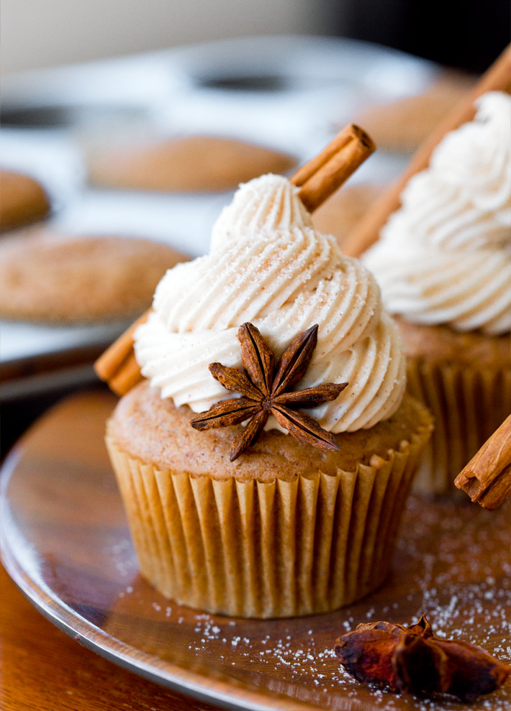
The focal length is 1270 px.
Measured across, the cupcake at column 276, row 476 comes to 6.6 cm.
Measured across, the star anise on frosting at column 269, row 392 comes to 3.2 cm.
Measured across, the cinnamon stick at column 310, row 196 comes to 0.8 cm.
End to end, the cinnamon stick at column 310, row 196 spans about 8.0 cm.
